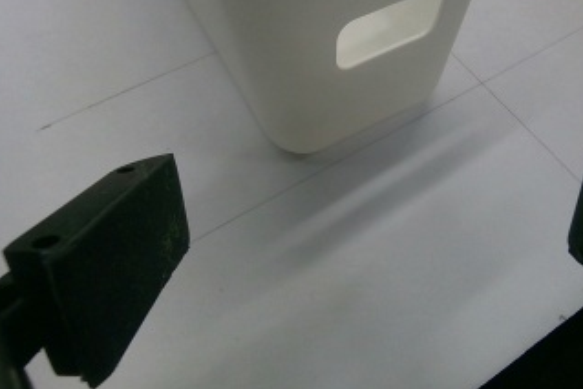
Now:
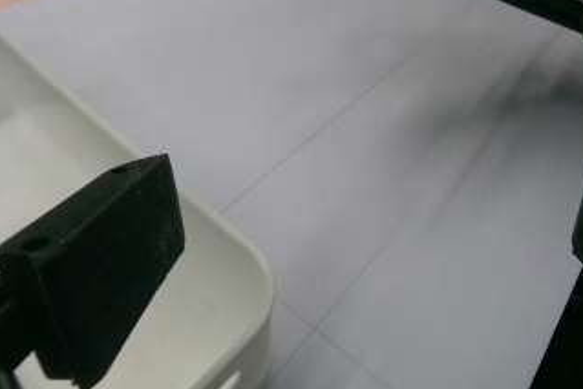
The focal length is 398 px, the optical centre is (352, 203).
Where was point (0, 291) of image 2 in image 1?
on the gripper
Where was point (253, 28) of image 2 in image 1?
out of view
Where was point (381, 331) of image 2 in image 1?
[554, 104]
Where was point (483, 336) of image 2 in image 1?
out of view
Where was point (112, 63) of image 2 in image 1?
out of view
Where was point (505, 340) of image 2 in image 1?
out of view
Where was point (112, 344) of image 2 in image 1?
on the gripper
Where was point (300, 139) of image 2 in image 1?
out of view
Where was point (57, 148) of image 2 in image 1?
out of view
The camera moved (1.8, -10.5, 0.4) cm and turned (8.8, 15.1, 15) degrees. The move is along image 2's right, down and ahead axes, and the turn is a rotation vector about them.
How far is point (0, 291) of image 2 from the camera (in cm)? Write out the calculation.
Match in image 1: it moves with the camera, so can't triangulate
Depth: about 5.4 cm
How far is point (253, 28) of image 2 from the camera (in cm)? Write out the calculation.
Match in image 1: out of view, so can't triangulate
Depth: about 36.6 cm
